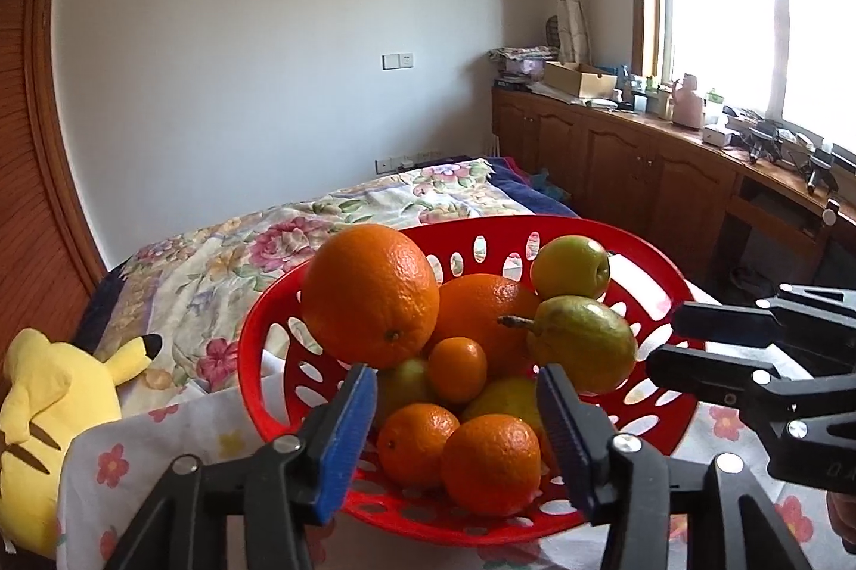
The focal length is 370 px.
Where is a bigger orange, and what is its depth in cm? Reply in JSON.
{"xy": [369, 290], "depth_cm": 16.6}
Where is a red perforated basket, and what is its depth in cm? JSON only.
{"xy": [647, 285], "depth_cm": 22.4}
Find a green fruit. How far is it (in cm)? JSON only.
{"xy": [571, 263], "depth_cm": 21.6}
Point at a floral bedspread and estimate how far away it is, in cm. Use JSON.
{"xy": [193, 287], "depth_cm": 78.6}
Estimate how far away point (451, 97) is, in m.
1.940
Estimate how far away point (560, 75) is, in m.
1.542
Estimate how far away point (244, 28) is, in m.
1.226
